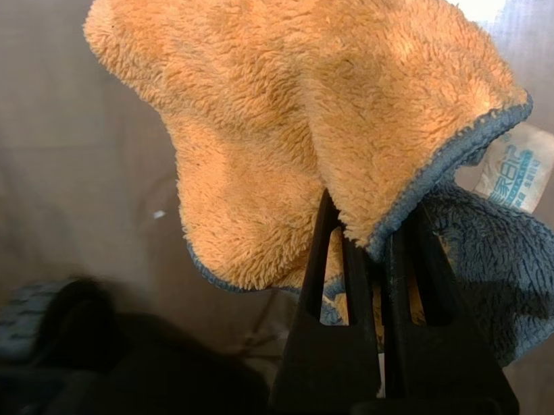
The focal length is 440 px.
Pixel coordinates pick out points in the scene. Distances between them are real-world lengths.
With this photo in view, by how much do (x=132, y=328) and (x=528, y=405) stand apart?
54.1 centimetres

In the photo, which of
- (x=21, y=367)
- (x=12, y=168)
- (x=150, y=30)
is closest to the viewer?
(x=150, y=30)

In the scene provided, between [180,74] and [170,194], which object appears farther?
[170,194]

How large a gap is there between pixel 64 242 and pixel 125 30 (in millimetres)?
469

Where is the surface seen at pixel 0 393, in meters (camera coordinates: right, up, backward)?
(-0.221, -0.149, -0.372)

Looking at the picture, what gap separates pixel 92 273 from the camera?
54.8cm

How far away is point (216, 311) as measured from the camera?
0.55 meters

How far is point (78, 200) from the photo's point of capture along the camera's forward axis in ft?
1.67

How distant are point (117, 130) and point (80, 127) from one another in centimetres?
3.9

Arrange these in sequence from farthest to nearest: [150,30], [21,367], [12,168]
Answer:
1. [12,168]
2. [21,367]
3. [150,30]

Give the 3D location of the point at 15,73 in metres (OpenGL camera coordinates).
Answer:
(-0.260, 0.135, -0.461)

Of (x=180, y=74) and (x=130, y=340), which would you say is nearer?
(x=180, y=74)

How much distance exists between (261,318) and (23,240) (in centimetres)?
29.3

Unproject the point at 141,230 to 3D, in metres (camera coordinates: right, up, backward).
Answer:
(-0.154, -0.025, -0.514)

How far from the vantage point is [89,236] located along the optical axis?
528 mm

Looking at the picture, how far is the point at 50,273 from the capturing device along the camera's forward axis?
21.94 inches

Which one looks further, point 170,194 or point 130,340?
point 130,340

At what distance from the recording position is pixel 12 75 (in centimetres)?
46.2

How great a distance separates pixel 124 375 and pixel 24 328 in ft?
0.34

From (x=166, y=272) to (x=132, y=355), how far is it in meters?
0.10

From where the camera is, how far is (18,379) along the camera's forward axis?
0.38 m

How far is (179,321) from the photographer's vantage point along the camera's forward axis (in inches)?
22.01

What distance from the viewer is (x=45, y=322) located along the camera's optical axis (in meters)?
0.46
